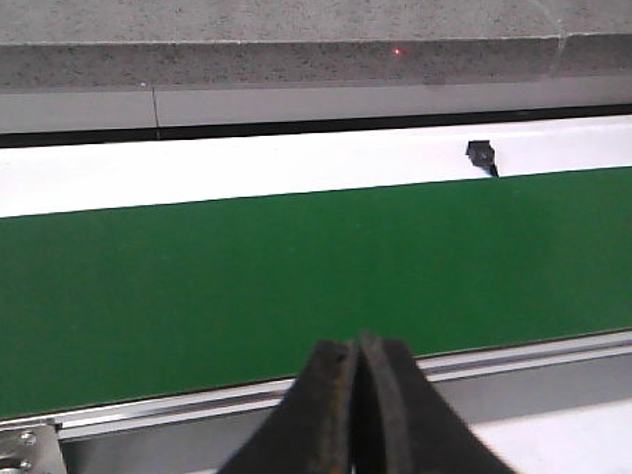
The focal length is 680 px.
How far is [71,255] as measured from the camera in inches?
16.01

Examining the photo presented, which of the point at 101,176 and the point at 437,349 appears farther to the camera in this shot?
the point at 101,176

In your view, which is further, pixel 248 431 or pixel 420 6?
pixel 420 6

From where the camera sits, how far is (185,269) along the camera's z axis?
402 millimetres

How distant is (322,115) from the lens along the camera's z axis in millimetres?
644

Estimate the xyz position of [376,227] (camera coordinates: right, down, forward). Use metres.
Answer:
(0.039, -0.006, 0.437)

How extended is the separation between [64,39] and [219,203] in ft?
0.700

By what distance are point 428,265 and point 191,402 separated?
0.162m

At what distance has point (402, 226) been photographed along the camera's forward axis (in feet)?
1.442

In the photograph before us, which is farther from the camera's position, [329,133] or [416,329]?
[329,133]

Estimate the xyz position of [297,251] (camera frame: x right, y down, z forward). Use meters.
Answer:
(-0.011, 0.009, 0.418)

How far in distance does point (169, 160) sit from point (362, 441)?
52.3 centimetres

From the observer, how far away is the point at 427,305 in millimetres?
388

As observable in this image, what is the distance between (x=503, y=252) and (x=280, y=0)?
0.346 m

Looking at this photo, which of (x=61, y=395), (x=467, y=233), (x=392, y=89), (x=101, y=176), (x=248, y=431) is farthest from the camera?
(x=392, y=89)

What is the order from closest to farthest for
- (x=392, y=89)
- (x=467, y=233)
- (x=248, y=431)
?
(x=248, y=431) → (x=467, y=233) → (x=392, y=89)

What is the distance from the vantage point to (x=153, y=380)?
1.128 feet

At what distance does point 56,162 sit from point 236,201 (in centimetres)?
21.7

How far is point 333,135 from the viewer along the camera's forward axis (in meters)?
0.643

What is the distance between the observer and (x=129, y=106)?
1.976 ft

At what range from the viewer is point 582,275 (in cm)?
41.1

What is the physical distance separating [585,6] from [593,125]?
0.119 meters

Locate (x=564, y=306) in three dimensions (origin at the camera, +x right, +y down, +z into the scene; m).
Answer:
(0.145, 0.041, 0.391)
